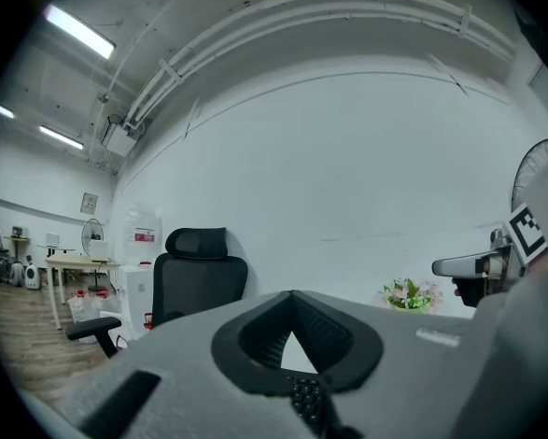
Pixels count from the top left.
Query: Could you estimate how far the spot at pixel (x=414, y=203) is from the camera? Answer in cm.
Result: 41 cm
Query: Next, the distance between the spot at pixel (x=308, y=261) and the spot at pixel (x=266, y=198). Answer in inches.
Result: 14 in
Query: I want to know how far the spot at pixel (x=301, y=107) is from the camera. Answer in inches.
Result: 28 in
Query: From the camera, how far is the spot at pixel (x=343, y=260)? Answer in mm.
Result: 485 mm
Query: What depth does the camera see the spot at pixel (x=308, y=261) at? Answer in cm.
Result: 54 cm
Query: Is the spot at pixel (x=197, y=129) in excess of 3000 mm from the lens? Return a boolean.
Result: false
